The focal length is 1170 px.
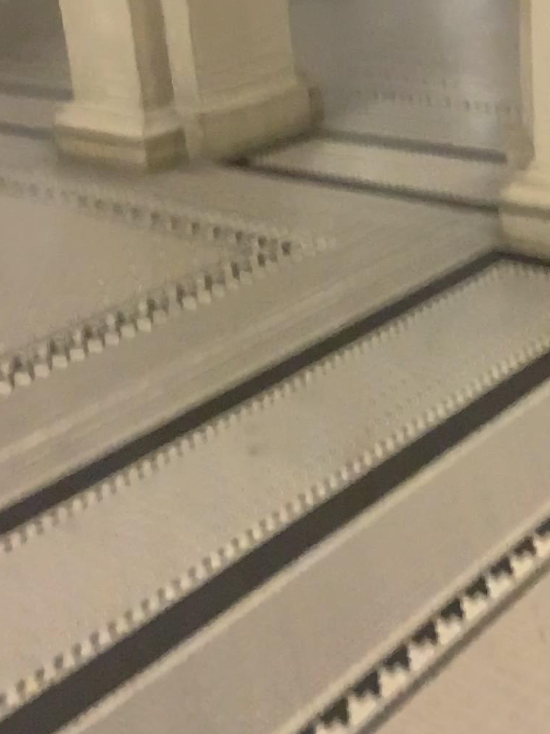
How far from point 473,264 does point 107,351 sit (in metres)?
1.29

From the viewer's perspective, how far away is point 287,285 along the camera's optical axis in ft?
13.1

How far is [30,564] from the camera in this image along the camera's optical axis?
2590mm

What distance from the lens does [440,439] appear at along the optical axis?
291cm

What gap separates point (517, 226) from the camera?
402 cm

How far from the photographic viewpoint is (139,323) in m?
3.81

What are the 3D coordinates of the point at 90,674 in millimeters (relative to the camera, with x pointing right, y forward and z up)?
(-336, 2235, -560)

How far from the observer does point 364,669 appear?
2.16 metres

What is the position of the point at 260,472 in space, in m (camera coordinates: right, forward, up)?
(-0.03, 2.86, -0.25)

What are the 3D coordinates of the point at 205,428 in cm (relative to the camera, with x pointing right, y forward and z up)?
(-18, 310, -16)

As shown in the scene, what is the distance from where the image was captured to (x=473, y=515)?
257 centimetres

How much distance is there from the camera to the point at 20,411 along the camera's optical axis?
130 inches

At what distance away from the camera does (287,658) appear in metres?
2.21
